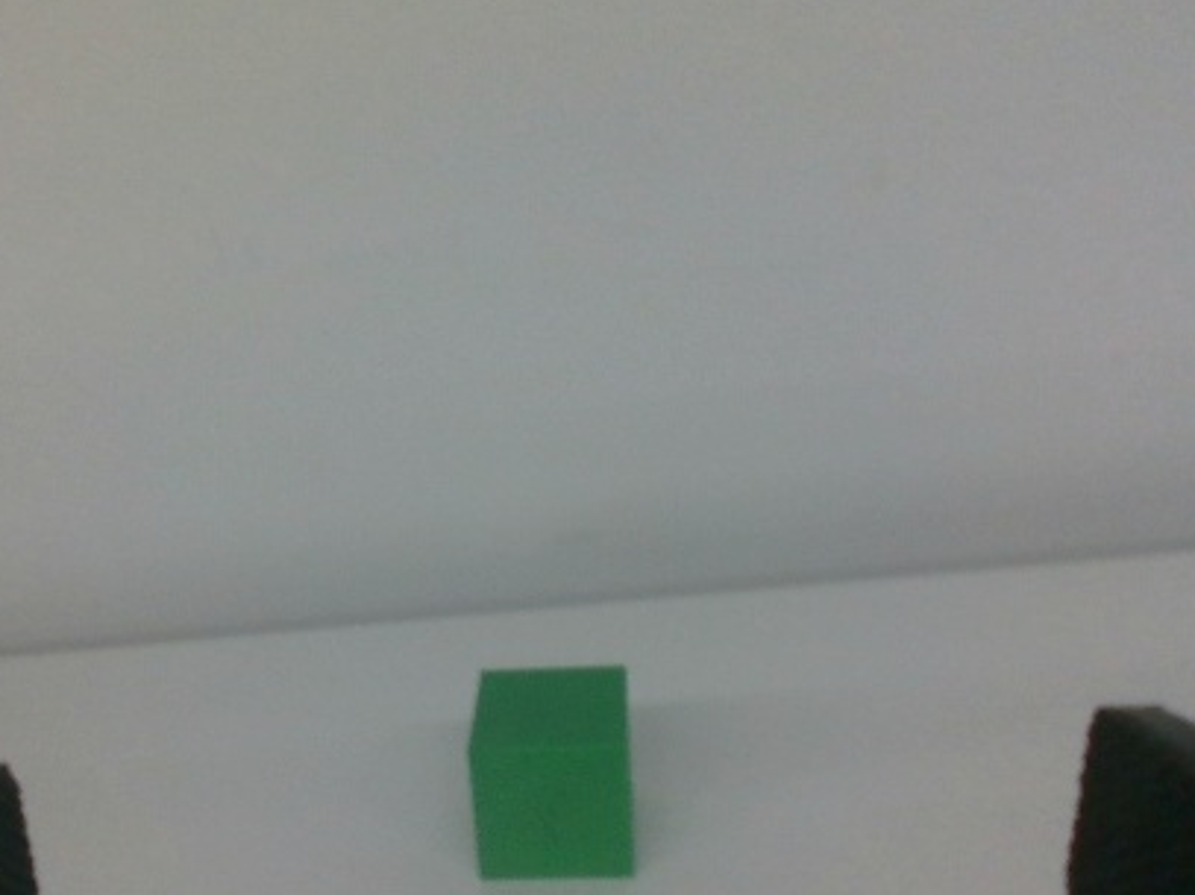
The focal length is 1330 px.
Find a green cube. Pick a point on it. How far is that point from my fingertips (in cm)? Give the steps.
Where the fingertips would meet: pixel (552, 836), depth ≈ 11.9 cm
Green cube: pixel (550, 770), depth ≈ 40.6 cm
Forward = object depth − fingertip depth = 40.6 − 11.9 = 28.7 cm
Right of the fingertips ≈ 0.8 cm
Down from the fingertips ≈ 4.9 cm
Total distance = √(forward² + right² + down²) = √(28.7² + 0.8² + 4.9²) = 29.1 cm
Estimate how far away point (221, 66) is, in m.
0.550
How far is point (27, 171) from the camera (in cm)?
56.5
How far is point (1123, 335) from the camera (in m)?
0.616
